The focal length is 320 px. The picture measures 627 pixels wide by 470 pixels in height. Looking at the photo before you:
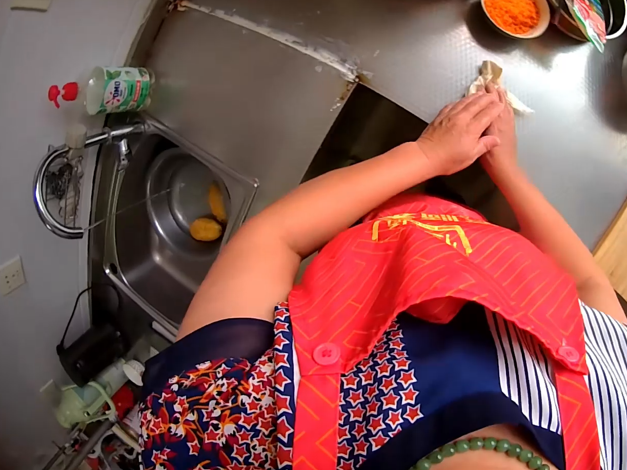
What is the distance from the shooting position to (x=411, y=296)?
15.2 cm

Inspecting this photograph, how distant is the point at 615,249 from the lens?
0.428m

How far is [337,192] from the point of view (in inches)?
13.56

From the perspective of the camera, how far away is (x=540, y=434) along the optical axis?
0.112 m

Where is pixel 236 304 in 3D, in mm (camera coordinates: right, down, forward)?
(-61, 54, 239)

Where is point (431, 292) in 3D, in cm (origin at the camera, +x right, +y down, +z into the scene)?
(5.8, 2.9, 14.8)

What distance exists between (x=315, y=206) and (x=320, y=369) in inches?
7.66

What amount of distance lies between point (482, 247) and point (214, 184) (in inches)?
28.49

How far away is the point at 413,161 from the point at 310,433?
0.334 m

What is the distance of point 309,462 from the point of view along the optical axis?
0.430 ft

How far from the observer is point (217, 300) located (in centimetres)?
24.3

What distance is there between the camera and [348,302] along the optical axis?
21.8 centimetres

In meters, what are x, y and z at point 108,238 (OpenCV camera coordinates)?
(-0.663, 0.016, 0.856)

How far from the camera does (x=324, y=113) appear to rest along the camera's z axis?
53.7 centimetres

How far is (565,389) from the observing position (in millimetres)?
130

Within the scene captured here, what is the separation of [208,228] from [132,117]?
38.5cm
